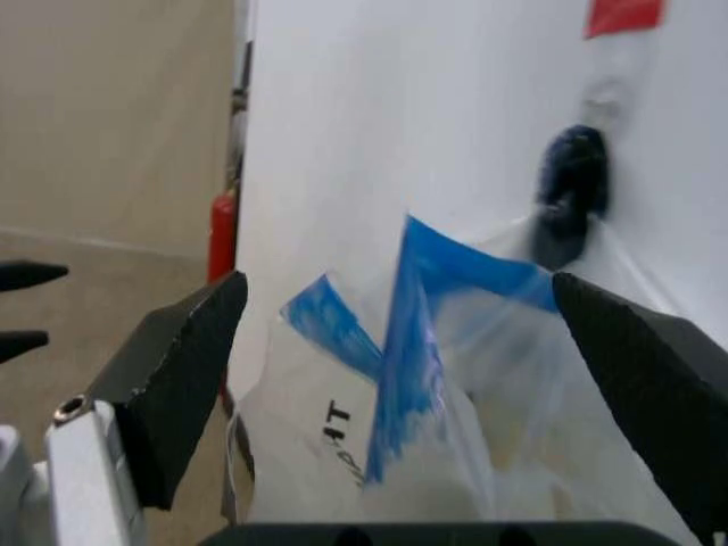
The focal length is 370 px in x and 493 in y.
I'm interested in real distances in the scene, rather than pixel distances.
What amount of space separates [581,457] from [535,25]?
0.896 ft

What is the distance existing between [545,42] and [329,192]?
0.351 meters

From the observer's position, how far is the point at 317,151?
62.4 centimetres

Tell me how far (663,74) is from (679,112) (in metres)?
0.024

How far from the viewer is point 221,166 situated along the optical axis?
6.378 ft

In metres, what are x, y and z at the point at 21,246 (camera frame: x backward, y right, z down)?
(-1.589, -1.481, -0.088)

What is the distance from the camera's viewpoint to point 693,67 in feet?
0.789

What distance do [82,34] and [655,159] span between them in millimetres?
2072

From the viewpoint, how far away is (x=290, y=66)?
2.326 feet

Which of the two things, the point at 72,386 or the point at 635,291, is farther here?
the point at 72,386

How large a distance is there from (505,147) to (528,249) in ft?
0.268

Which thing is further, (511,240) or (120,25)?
(120,25)

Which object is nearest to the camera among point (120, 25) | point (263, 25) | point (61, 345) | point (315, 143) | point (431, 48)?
point (431, 48)

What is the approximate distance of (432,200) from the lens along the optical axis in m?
0.418

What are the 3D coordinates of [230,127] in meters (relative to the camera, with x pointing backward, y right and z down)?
(-1.905, -0.677, -0.565)

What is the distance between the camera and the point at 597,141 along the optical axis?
266 mm

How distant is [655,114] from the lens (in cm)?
25.6

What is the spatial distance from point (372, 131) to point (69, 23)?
1.766m

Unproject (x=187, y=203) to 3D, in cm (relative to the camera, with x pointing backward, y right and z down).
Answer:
(-191.8, -90.8, -27.5)

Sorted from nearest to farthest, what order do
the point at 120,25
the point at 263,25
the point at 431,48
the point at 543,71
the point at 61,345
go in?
the point at 543,71 < the point at 431,48 < the point at 263,25 < the point at 61,345 < the point at 120,25

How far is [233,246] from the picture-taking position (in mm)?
989

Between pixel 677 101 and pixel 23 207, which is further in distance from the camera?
pixel 23 207

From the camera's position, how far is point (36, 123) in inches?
63.07
